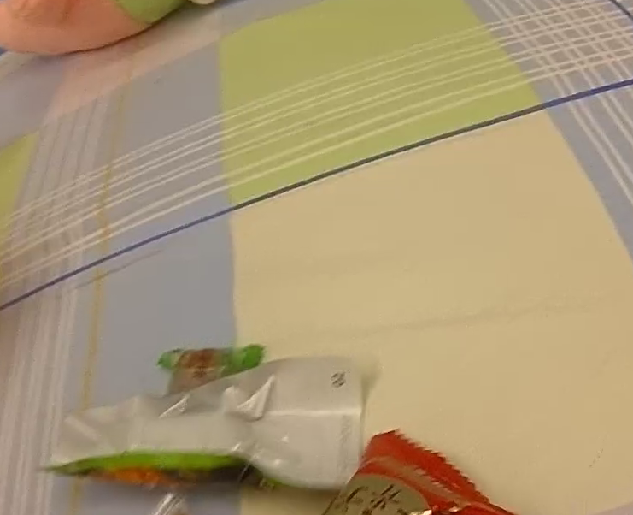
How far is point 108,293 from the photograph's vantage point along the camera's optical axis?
289mm

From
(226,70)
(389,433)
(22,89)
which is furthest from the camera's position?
(22,89)

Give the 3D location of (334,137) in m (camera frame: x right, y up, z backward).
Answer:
(0.008, 0.057, -0.301)

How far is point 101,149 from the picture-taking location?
379mm

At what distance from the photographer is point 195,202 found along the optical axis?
30.7 cm

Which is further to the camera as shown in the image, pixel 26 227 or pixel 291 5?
pixel 291 5

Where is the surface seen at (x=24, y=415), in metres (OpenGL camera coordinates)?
(-0.132, -0.066, -0.261)

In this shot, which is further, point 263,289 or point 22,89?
point 22,89

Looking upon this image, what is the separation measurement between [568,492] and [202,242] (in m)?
0.19

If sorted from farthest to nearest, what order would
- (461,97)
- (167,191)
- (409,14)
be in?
(409,14)
(167,191)
(461,97)

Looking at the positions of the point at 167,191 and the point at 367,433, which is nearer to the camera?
the point at 367,433

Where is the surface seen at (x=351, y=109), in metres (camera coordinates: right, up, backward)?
(0.017, 0.074, -0.310)

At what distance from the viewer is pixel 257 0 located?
1.448 ft

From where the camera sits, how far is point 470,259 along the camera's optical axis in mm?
228

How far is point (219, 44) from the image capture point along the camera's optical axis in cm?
41.1

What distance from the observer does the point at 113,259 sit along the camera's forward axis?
30.5 cm

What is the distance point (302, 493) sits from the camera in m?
0.19

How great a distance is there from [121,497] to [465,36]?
0.906 feet

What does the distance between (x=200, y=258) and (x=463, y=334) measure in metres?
0.12

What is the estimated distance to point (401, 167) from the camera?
272 mm

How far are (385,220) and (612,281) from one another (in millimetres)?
92

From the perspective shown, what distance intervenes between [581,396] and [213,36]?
1.146 ft

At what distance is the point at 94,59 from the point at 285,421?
1.331ft
